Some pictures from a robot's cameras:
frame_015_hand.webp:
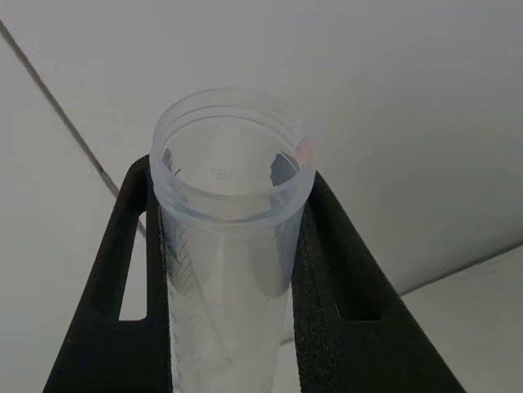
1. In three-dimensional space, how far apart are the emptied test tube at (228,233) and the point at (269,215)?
0.9 centimeters.
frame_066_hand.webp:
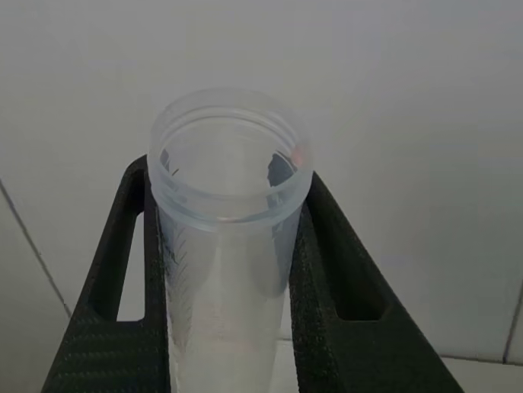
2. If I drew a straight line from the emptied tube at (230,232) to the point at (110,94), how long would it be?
26.9 centimeters.
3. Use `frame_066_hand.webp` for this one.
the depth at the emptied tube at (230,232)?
9.9 centimeters.
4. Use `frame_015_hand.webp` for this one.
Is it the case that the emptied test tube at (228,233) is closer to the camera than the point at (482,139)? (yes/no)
Yes.
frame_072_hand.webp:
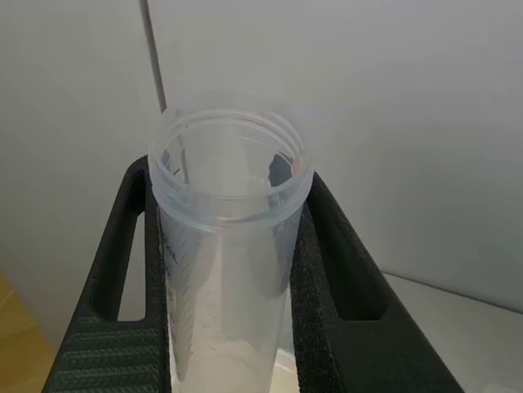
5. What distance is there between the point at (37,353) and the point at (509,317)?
114.0 centimeters.
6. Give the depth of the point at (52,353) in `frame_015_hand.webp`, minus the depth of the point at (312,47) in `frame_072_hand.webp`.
8.0 centimeters.
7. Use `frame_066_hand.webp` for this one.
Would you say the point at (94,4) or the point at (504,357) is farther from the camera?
The point at (504,357).
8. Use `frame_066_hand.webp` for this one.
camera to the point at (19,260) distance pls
49.4 centimeters.
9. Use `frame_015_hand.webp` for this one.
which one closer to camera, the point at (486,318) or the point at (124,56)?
The point at (124,56).
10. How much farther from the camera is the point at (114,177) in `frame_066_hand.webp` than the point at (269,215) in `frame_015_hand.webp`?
28.8 centimeters.
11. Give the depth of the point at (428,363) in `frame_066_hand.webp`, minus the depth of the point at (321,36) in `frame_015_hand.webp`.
-20.4 centimeters.
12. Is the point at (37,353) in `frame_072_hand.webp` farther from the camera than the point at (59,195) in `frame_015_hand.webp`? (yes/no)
Yes.
